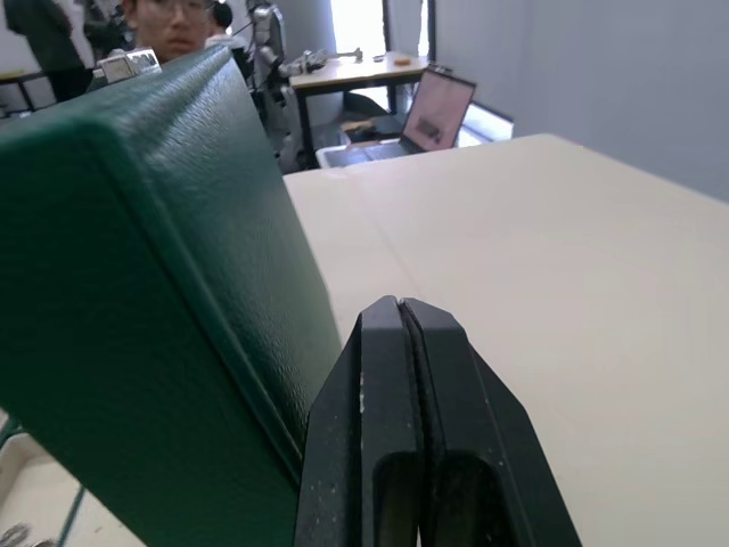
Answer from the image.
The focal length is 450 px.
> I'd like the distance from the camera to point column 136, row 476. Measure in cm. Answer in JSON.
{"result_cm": 9}
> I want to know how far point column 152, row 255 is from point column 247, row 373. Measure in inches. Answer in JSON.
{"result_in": 1}
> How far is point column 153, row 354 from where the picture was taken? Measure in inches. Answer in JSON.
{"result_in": 3}
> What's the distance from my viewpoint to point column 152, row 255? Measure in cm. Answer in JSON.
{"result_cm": 6}
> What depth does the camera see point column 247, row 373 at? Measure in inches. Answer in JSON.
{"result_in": 3}
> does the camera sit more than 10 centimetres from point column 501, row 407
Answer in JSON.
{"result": false}
